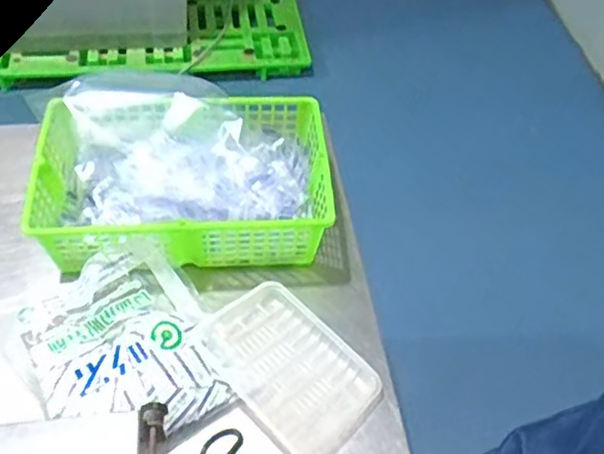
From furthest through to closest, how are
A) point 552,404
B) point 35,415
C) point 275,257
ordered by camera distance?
1. point 552,404
2. point 275,257
3. point 35,415

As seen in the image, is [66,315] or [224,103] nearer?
[66,315]

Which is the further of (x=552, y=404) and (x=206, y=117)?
(x=552, y=404)

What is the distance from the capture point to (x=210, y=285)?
78.0cm

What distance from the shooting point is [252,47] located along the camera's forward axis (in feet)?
7.773

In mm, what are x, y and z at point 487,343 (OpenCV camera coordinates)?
(438, 276, 1513)

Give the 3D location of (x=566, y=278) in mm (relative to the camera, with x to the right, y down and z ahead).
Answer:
(560, 110, 1357)

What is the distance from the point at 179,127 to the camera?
844mm

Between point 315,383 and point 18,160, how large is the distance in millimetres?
551

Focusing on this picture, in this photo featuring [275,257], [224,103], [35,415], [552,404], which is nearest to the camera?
[35,415]

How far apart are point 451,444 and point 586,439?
1240 millimetres

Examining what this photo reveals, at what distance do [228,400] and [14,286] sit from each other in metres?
0.313

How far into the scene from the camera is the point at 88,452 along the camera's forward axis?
2.076 feet

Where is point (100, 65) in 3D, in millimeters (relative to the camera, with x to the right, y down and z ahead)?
(-737, -594, 2347)

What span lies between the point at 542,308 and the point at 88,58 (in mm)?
1797

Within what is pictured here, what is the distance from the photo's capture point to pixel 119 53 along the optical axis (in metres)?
2.348

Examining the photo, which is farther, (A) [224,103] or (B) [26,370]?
(A) [224,103]

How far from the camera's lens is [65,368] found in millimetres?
661

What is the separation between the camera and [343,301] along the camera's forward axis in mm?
772

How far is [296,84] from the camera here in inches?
89.92

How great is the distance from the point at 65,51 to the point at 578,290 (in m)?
1.918

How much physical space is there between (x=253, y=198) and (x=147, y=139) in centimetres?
16.7

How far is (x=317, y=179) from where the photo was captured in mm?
781
